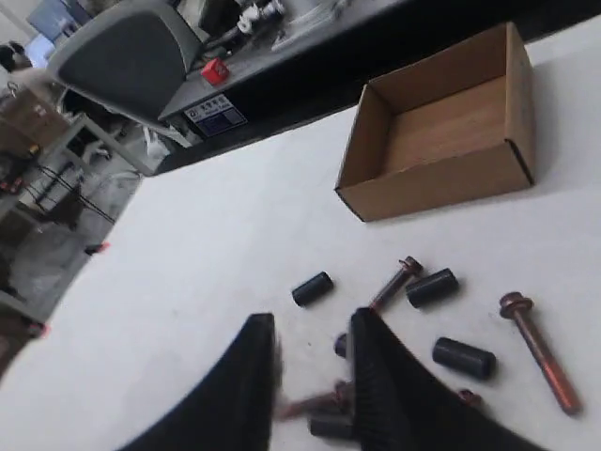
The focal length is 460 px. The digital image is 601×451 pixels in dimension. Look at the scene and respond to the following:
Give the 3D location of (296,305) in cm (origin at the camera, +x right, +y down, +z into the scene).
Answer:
(-0.7, 9.0, 41.3)

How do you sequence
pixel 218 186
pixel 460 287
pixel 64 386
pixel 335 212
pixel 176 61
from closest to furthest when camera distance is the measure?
pixel 460 287 → pixel 335 212 → pixel 64 386 → pixel 218 186 → pixel 176 61

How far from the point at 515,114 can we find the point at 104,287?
0.602m

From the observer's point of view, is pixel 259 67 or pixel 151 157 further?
pixel 151 157

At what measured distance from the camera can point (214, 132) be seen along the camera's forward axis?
0.933 m

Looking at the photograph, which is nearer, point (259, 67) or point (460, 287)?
point (460, 287)

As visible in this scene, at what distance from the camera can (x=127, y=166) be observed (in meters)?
3.146

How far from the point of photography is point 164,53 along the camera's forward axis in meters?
1.329

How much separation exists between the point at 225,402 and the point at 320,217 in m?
0.406

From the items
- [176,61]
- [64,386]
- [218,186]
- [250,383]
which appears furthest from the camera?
[176,61]

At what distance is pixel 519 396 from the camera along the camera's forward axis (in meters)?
0.256

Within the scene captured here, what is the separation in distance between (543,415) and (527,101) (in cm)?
24.8

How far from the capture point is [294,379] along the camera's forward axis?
14.09 inches

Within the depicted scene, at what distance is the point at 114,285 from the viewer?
67.9 cm

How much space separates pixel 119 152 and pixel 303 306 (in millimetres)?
2712

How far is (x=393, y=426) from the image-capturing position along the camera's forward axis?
0.253 ft

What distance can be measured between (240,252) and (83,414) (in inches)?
9.53

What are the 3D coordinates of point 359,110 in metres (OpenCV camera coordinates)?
(0.057, -0.098, 0.475)

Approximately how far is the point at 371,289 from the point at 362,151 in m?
0.151

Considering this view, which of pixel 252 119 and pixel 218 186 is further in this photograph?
pixel 252 119

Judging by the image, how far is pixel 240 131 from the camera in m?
0.823

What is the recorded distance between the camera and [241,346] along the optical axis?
9.7 cm

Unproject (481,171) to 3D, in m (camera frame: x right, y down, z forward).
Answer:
(0.133, -0.026, 0.347)
